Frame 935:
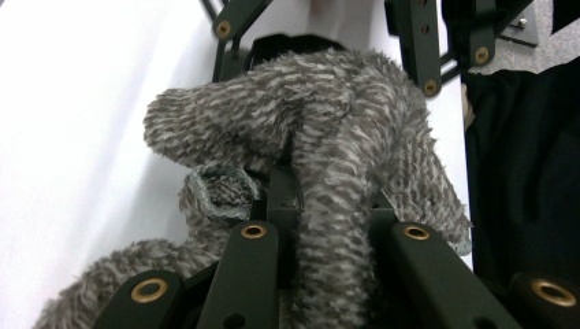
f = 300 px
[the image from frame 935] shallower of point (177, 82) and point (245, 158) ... point (245, 158)
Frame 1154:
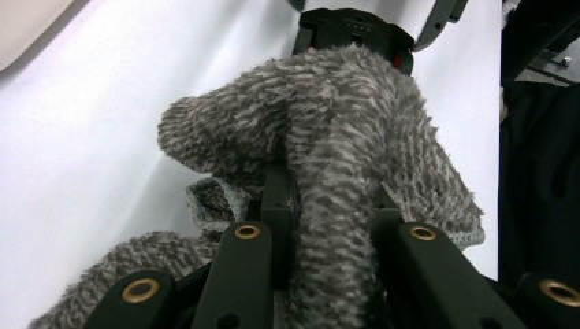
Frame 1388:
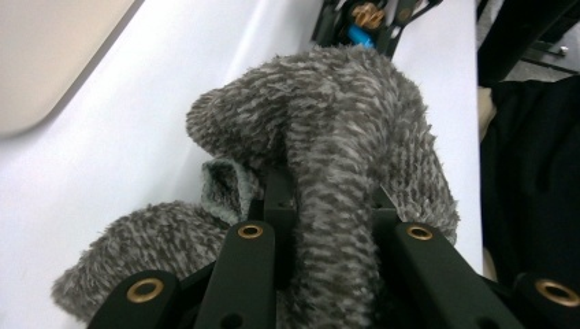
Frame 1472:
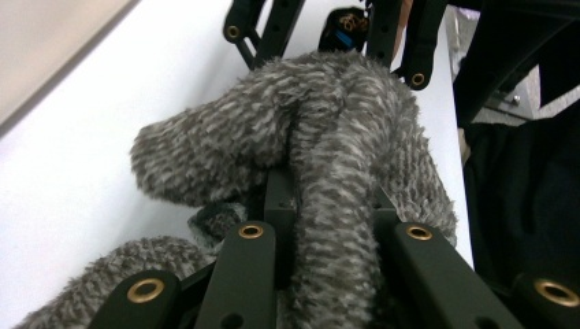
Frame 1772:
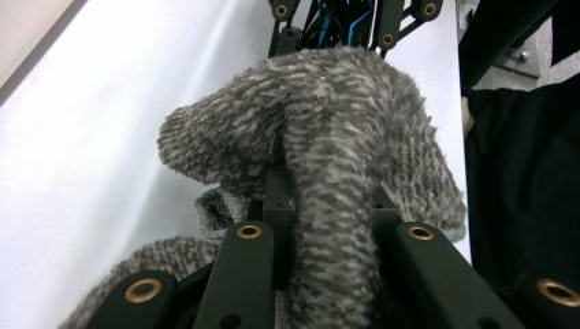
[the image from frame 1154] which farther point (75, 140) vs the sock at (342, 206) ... point (75, 140)
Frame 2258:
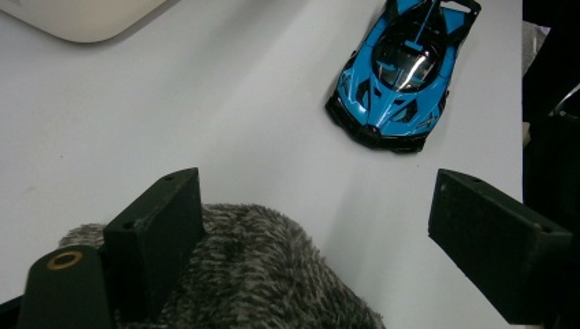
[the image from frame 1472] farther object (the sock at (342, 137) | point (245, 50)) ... point (245, 50)
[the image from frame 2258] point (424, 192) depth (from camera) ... 17.7 cm
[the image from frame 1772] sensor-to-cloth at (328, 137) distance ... 7.9 cm
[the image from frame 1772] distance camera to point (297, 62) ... 8.7 cm
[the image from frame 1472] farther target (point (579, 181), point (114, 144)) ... point (579, 181)
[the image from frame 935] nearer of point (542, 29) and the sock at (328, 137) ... the sock at (328, 137)
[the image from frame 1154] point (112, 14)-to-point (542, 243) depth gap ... 3.9 cm
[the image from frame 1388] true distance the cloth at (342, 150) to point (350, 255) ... 2.6 cm
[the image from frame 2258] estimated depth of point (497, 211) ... 7.2 cm
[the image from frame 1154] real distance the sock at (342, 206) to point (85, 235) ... 13.6 cm
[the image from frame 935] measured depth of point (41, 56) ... 15.8 cm
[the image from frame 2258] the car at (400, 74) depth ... 18.9 cm
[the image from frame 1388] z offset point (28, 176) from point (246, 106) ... 9.3 cm
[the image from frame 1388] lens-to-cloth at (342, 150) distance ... 7.6 cm
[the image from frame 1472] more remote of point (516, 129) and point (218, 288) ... point (516, 129)
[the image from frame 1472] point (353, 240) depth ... 6.9 cm
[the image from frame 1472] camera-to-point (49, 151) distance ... 17.1 cm
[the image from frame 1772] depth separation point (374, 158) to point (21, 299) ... 5.6 cm
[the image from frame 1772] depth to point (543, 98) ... 32.3 cm
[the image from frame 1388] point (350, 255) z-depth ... 6.8 cm
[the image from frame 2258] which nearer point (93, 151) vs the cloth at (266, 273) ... the cloth at (266, 273)
